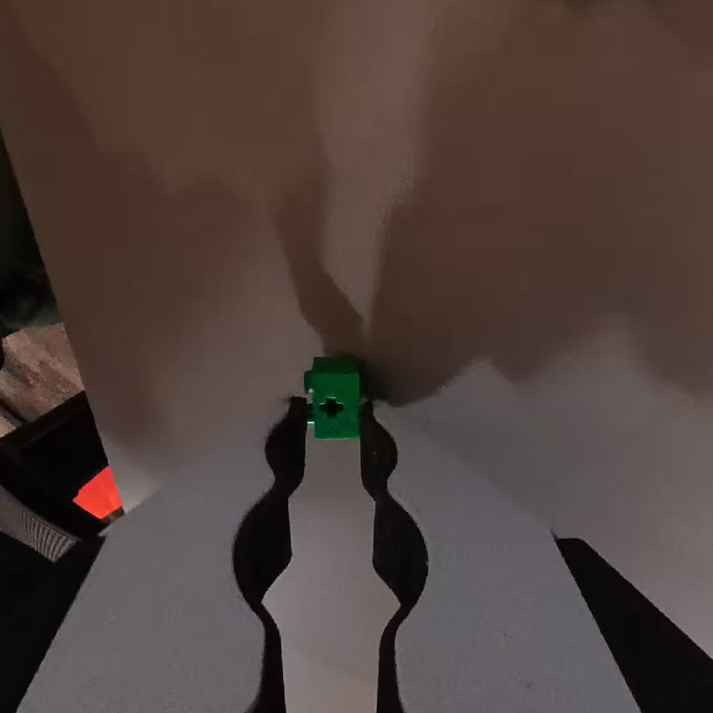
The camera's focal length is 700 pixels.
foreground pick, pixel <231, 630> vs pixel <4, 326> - Pixel <231, 630>
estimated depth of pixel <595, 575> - 8.7 cm
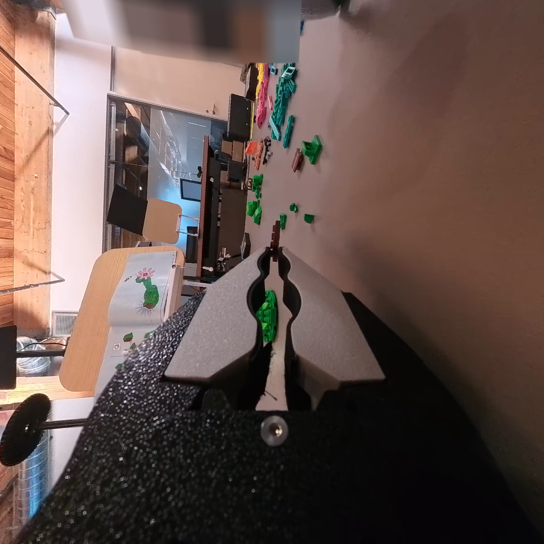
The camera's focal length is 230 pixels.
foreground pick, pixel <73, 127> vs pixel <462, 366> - Pixel <462, 366>
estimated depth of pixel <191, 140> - 378.5 cm
